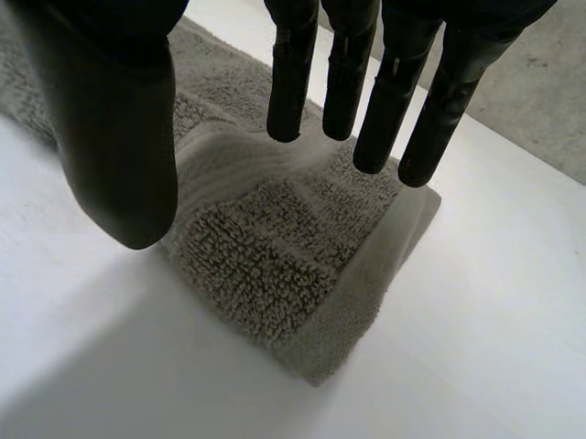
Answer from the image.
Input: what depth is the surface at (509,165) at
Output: about 51.3 centimetres
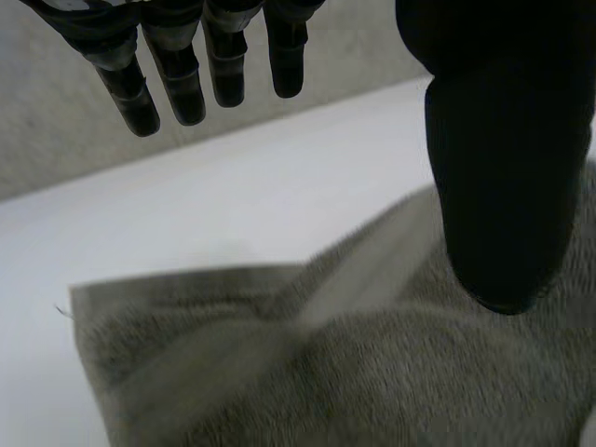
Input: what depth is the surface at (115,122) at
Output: about 60.4 centimetres
